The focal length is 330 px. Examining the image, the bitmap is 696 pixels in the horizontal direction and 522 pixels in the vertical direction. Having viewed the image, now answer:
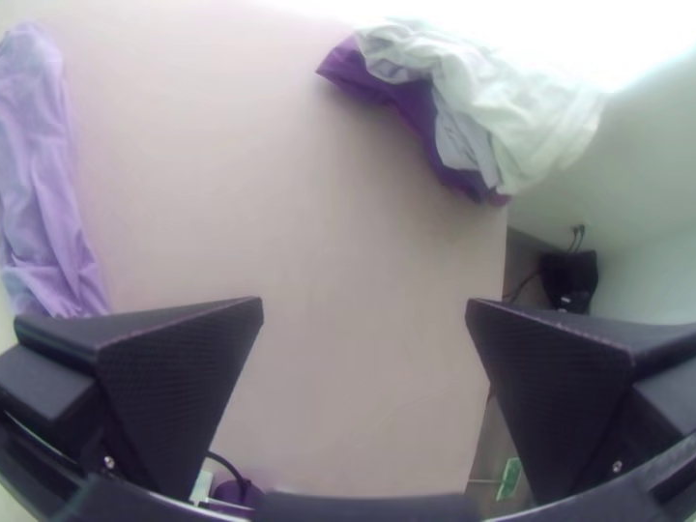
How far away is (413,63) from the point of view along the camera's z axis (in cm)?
28.5

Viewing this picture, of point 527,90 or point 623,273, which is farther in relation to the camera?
point 623,273

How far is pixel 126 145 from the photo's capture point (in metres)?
0.298

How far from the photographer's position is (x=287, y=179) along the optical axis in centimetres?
34.3

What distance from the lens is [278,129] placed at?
351mm

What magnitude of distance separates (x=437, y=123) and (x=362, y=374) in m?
0.282

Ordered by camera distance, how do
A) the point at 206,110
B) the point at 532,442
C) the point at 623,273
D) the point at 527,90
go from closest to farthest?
the point at 532,442
the point at 527,90
the point at 206,110
the point at 623,273

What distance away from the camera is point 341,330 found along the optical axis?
0.328 m

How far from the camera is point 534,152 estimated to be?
0.271m

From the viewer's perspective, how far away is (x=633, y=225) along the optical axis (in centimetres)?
97.2

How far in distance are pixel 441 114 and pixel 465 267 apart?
180 millimetres

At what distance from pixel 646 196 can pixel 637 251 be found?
0.472 meters

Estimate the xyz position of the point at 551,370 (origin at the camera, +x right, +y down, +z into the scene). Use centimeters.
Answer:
(4.4, 2.6, 6.1)

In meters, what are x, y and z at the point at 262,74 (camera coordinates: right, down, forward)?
(-0.111, -0.228, 0.358)

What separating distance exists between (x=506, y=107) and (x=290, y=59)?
0.920 feet

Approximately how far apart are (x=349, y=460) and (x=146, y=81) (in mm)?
496

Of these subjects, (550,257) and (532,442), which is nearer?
(532,442)

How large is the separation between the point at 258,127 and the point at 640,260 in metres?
1.612

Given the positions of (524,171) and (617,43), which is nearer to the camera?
(524,171)

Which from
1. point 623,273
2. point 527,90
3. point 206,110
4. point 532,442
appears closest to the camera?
point 532,442

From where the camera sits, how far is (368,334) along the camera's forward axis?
0.334 meters

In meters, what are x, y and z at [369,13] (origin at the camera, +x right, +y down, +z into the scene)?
(0.030, -0.400, 0.429)

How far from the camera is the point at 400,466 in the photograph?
1.026 ft
